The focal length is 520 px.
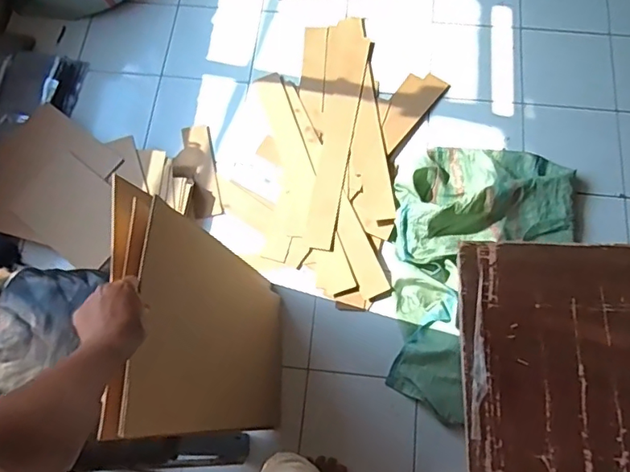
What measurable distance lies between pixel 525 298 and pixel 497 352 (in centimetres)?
7.3

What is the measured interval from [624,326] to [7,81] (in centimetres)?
189.5

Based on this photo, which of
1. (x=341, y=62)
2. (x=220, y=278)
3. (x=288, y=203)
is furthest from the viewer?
(x=341, y=62)

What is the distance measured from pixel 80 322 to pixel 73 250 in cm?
108.0

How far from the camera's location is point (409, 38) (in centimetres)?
186.0

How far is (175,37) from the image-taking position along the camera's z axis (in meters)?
1.87

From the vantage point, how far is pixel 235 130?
1750 millimetres

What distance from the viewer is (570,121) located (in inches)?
69.27

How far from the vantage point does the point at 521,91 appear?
1783 millimetres

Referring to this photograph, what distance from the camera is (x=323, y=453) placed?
1.43 meters

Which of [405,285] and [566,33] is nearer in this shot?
[405,285]

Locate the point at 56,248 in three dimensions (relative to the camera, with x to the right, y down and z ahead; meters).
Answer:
(-0.801, 0.039, 1.628)

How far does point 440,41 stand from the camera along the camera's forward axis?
1.86 m

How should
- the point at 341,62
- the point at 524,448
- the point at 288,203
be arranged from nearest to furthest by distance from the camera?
the point at 524,448
the point at 288,203
the point at 341,62

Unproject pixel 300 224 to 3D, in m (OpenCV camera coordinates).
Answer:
(-0.045, -0.036, 1.628)

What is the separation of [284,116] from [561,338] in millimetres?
1325

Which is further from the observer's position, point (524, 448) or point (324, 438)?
point (324, 438)

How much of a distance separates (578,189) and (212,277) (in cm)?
122.0

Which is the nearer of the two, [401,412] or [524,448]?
[524,448]

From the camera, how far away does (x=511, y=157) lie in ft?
5.52

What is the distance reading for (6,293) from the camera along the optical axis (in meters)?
0.95

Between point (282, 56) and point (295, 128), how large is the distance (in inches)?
11.76

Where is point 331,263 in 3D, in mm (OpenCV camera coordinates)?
(51, 81, 1568)
